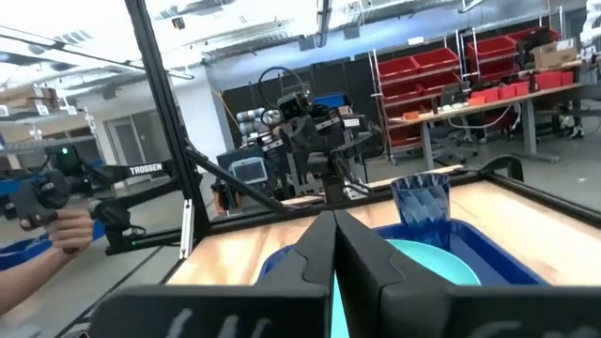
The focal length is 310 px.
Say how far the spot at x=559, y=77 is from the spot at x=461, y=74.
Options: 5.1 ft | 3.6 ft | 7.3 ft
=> 3.6 ft
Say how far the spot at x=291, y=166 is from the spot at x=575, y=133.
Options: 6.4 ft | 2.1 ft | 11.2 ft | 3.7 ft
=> 11.2 ft
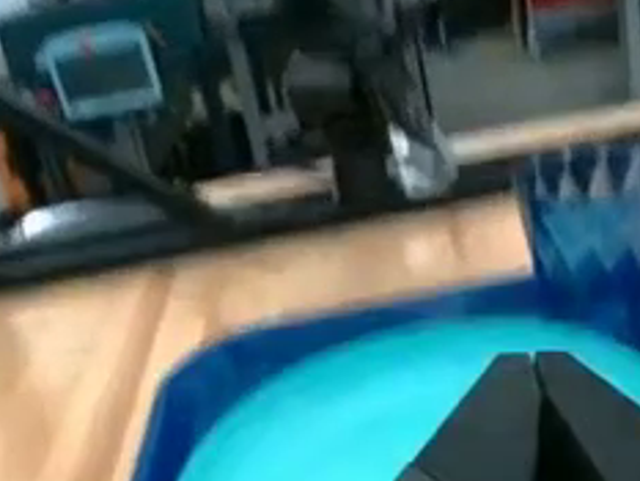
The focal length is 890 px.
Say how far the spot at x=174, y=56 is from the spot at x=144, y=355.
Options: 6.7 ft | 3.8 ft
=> 6.7 ft
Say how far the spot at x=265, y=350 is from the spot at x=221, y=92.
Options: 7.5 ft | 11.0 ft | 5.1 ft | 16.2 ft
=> 7.5 ft
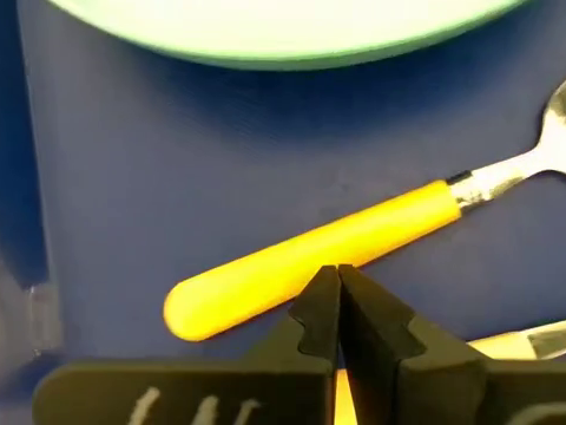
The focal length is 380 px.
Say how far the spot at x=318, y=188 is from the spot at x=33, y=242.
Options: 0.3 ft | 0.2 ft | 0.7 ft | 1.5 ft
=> 0.3 ft
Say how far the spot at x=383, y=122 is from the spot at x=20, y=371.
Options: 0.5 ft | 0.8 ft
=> 0.5 ft
